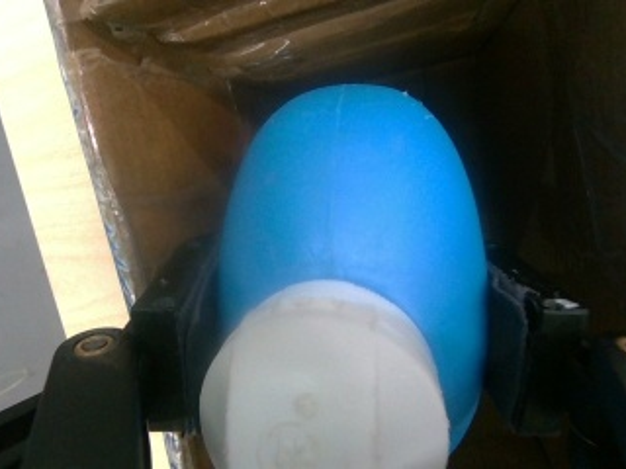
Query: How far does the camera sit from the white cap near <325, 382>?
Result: Around 0.056 m
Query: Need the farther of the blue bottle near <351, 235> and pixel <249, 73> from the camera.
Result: Pixel <249, 73>
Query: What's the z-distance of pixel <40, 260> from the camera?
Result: Around 1.050 m
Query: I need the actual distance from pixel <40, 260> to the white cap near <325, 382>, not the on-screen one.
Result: Around 1.219 m
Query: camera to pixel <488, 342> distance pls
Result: Around 0.087 m
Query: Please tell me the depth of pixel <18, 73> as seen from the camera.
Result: Around 0.282 m
